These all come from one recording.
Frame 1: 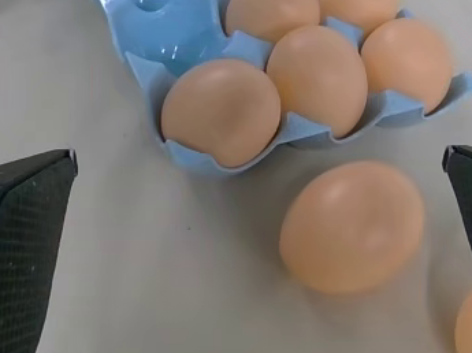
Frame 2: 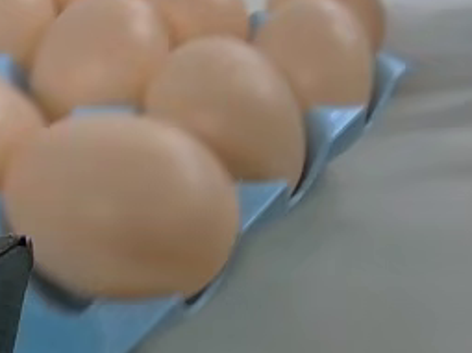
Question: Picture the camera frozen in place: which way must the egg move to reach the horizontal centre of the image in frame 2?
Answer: right

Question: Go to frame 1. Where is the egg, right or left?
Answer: right

